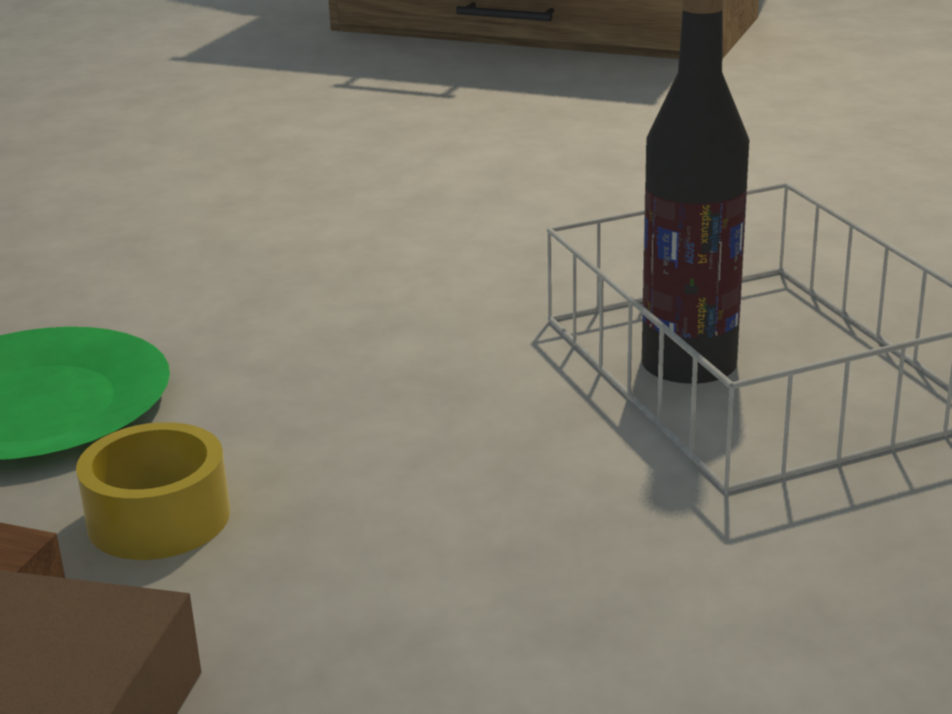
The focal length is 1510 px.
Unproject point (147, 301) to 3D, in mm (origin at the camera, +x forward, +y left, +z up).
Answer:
(1337, 291, 49)

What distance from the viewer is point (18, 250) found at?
144.9cm

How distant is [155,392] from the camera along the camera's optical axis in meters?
1.16

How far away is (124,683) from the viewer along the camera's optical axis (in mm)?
788

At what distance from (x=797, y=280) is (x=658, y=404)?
0.28m

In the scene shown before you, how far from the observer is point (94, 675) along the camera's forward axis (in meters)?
0.79

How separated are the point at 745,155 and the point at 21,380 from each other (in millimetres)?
593

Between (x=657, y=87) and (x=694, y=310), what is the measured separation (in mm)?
746

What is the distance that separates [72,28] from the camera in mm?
2151

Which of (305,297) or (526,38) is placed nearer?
(305,297)

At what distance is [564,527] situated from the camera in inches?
39.57

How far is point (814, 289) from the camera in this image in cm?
130.2

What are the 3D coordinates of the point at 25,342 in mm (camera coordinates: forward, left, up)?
(1244, 371, 12)

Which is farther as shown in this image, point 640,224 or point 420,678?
point 640,224

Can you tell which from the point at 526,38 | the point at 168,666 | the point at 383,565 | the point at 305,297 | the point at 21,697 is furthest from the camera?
the point at 526,38

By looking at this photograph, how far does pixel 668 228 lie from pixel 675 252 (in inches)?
0.77

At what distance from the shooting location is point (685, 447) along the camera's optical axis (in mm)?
1079

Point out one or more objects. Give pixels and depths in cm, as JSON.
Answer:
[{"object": "bottle", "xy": [695, 209], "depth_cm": 110.5}]
